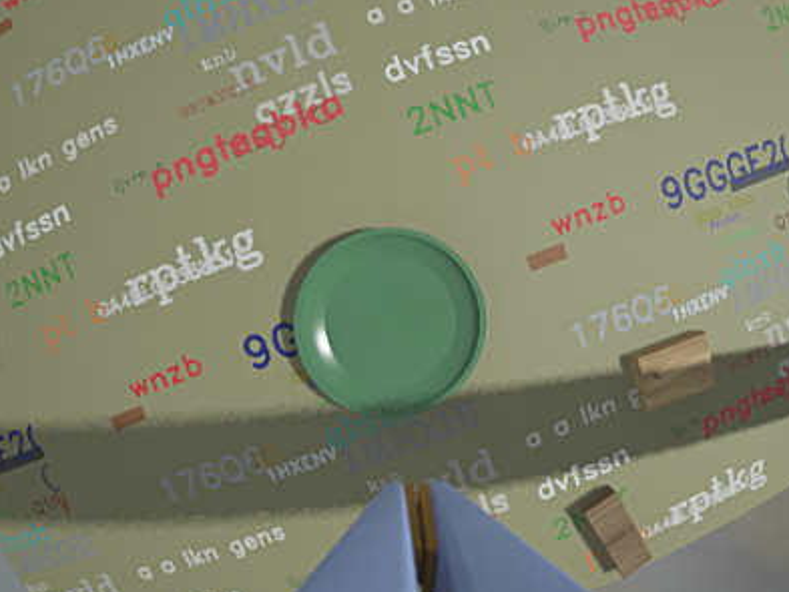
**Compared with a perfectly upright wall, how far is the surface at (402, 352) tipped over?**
90°

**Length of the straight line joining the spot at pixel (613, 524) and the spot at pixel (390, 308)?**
0.250 m

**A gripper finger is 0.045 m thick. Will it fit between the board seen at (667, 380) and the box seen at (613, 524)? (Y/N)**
Y

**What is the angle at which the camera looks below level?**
84°

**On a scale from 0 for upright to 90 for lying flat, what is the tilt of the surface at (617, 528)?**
90°

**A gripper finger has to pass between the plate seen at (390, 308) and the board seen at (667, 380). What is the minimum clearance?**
0.121 m

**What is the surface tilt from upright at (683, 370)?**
90°

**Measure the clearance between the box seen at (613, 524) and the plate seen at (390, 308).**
0.147 m

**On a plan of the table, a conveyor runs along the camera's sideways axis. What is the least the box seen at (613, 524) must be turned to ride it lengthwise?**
56°

